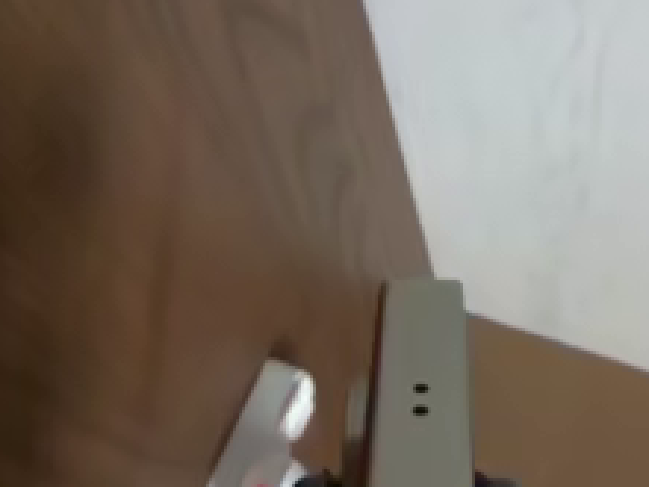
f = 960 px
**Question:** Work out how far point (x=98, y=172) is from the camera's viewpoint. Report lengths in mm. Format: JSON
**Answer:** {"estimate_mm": 417}

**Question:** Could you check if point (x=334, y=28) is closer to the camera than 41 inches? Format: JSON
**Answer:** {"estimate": true}

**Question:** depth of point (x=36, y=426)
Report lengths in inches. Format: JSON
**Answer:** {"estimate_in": 17.4}

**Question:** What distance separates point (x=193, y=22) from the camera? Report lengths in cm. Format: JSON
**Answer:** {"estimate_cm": 44.6}

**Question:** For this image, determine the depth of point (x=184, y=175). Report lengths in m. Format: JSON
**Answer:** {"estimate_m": 0.485}

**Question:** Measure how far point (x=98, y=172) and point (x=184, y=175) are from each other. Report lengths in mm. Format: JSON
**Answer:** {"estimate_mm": 73}

